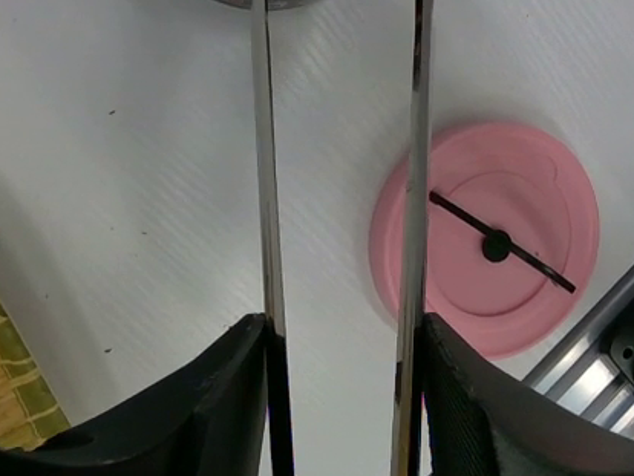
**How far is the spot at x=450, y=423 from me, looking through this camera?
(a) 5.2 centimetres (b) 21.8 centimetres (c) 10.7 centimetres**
c

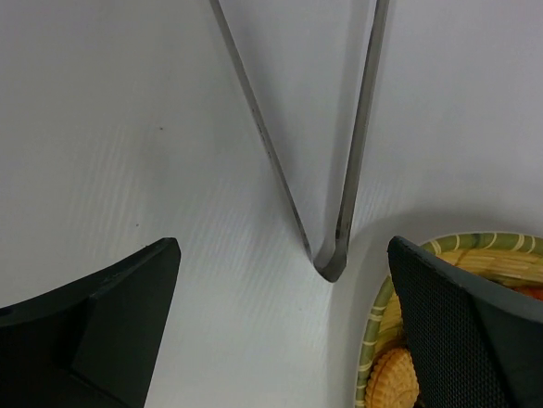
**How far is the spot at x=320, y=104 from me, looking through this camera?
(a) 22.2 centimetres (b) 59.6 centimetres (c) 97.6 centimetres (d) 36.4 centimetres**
a

